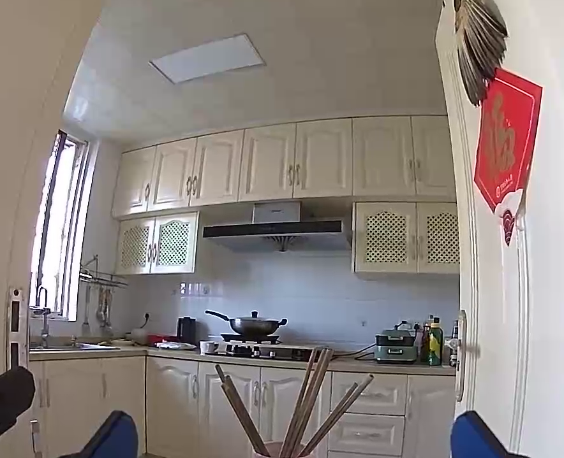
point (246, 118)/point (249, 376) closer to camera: Point (249, 376)
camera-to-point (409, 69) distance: 1.9 metres
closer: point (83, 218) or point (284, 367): Point (284, 367)
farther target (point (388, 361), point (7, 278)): Point (388, 361)
